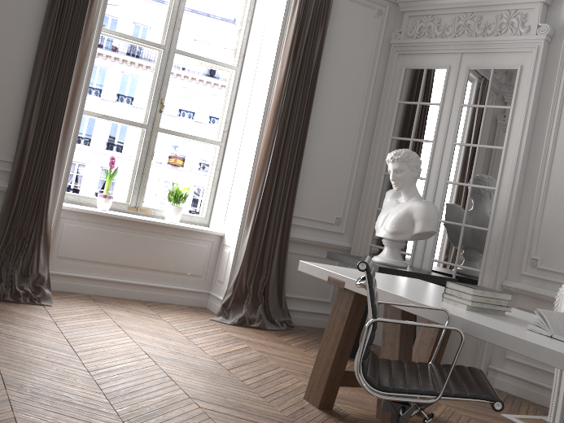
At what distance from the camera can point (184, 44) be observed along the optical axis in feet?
31.0

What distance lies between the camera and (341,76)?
21.5ft

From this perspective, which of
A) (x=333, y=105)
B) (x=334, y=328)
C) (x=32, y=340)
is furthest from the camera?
(x=333, y=105)

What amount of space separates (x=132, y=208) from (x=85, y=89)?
1.32m

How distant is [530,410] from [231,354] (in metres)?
2.09

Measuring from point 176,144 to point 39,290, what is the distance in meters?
4.42

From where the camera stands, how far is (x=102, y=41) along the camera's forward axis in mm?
9040

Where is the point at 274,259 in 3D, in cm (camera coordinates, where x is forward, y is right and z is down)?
(629, -6, 42)

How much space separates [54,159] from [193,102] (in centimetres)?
425

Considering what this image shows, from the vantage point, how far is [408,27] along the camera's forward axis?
6534 mm

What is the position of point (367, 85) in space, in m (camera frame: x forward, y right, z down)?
(6.67, 0.80, -1.18)

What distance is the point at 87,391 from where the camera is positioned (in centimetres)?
354

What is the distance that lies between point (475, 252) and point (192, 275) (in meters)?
2.48

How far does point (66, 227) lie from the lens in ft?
19.6

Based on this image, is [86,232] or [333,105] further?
[333,105]

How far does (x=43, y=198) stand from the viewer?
545cm

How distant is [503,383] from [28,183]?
3.84 meters

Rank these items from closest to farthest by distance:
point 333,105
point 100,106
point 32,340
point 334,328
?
point 334,328, point 32,340, point 333,105, point 100,106

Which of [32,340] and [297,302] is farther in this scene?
[297,302]

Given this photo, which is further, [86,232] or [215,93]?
[215,93]

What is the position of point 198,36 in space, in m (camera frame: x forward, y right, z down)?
(9.49, -1.11, -2.33)

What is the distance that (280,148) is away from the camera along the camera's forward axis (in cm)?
618

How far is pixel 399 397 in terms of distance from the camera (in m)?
2.51
